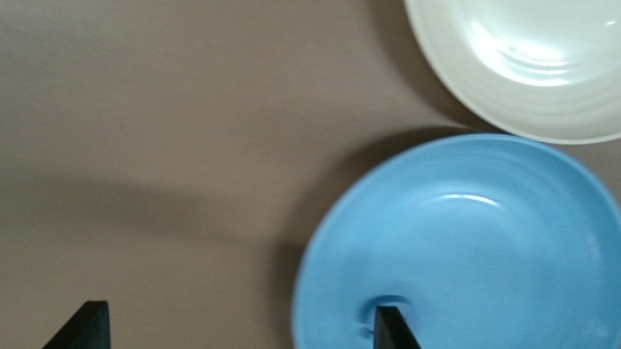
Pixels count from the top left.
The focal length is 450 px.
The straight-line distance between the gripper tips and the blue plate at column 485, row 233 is 17.3 cm.
